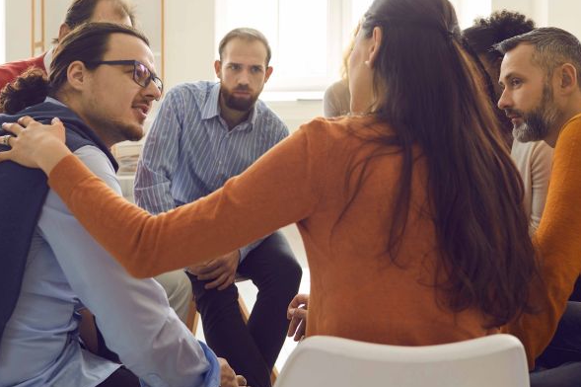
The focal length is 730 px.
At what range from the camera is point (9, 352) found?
1213 mm

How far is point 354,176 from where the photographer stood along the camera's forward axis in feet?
3.47

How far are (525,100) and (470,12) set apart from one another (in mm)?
4022

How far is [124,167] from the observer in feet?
13.9

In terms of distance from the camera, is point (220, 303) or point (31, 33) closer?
point (220, 303)

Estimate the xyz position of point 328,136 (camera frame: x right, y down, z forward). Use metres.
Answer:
(0.06, -0.08, 1.07)

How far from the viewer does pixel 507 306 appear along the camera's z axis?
3.75ft

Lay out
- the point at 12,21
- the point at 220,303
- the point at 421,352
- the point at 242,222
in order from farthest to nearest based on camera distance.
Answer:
the point at 12,21 > the point at 220,303 > the point at 242,222 > the point at 421,352

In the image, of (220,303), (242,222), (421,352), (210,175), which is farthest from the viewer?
(210,175)

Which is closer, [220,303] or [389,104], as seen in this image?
[389,104]

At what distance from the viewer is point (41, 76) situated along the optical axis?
1.53 meters

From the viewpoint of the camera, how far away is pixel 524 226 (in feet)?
3.88

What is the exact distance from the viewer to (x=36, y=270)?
1.23m

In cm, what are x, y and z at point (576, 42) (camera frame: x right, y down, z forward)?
(67, -35, 170)

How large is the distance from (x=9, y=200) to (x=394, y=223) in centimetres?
62

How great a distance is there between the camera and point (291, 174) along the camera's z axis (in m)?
1.05

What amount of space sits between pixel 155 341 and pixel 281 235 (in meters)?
1.45

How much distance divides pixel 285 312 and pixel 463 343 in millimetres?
1626

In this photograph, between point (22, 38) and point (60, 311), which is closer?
point (60, 311)

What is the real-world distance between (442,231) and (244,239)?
0.29 meters

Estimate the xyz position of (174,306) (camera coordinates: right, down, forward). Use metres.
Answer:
(-0.38, 0.37, 2.37)

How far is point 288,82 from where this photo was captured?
219 inches

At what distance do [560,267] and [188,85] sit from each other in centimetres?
190
